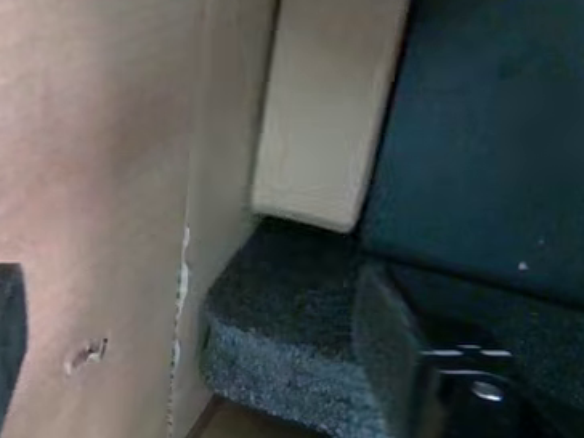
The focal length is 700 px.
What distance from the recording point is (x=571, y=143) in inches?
12.60

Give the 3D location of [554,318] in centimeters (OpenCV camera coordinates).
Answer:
(11.7, 4.6, 34.5)

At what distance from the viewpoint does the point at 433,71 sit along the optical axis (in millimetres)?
322

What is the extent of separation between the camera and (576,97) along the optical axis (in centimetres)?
31.2

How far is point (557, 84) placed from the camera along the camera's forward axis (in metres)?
0.31

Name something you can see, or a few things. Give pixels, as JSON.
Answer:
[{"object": "small box", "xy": [336, 55]}]

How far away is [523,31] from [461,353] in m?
0.20

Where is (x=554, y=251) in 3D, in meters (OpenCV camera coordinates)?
(0.115, 0.015, 0.342)

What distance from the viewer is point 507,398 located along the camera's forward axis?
4.87 inches

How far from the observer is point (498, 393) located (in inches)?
4.92

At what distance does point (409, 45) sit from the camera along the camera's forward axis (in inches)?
12.62

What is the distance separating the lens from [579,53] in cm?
30.5
